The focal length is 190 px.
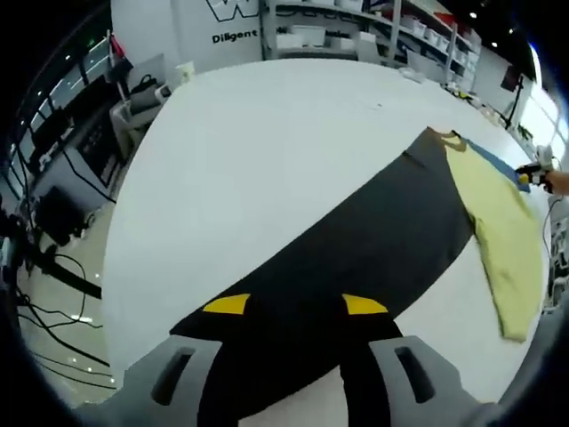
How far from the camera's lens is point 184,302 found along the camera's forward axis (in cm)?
12.8

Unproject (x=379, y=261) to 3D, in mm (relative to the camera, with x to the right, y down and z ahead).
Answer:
(77, 41, 143)

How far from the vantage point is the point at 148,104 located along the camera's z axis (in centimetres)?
114.0

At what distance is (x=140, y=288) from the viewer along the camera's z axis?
0.130m

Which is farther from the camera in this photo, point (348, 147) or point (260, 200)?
point (348, 147)

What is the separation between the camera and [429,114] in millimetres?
349

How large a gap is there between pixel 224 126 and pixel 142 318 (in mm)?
288

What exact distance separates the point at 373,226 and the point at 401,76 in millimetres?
976

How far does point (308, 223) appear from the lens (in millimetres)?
170

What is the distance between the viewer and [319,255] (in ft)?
0.488

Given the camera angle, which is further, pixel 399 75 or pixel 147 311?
pixel 399 75

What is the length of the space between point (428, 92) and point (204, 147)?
913 mm

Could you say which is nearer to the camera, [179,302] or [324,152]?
[179,302]

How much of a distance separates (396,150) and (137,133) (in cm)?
228.0

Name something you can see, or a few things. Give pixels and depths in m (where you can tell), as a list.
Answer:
- white table (258, 142): 0.242 m
- yellow sleeve (502, 241)
- brown collar (443, 138)

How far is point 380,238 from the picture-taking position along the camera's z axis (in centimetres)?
15.5

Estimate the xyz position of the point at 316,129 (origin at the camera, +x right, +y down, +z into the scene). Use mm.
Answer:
(41, -124, 260)

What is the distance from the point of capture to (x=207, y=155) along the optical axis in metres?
0.232
